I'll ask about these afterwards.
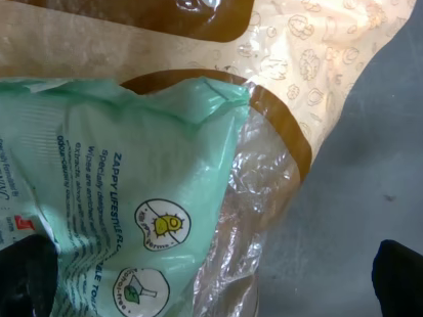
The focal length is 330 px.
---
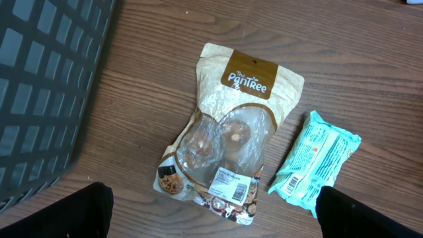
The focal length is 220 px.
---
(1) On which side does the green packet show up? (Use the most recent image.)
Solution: Right.
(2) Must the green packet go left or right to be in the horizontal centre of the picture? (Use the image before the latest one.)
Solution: Right.
